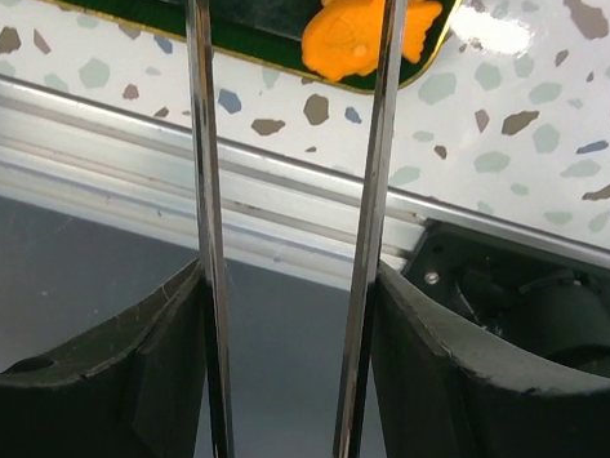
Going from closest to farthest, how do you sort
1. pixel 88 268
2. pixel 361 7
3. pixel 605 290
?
pixel 361 7, pixel 605 290, pixel 88 268

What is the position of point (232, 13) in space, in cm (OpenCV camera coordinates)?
(-3.7, -10.9, 25.2)

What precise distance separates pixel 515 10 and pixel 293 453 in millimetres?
443

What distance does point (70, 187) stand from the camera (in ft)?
1.09

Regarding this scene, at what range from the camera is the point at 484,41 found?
0.25m

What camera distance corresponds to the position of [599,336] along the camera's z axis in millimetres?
305

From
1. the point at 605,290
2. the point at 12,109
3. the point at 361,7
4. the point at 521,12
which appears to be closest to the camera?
the point at 361,7

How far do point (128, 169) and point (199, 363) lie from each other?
0.739ft

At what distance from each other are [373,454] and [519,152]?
0.33m

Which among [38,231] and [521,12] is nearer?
[521,12]

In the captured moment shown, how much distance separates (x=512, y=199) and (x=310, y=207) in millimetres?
125

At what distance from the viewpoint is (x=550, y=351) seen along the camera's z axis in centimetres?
29.5

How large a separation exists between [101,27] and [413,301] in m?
0.24

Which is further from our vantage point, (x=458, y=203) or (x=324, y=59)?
(x=458, y=203)

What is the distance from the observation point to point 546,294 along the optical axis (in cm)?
32.6

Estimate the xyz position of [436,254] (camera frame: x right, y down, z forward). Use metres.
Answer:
(0.085, 0.017, 0.332)

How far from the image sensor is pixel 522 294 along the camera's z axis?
0.33m

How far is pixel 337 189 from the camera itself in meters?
0.32

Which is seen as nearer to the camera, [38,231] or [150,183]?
[150,183]

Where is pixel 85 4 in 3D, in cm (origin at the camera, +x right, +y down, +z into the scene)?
(-10.6, -10.8, 23.7)

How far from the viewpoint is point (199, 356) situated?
0.406ft

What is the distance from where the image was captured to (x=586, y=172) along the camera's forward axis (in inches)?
11.61

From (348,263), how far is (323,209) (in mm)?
47
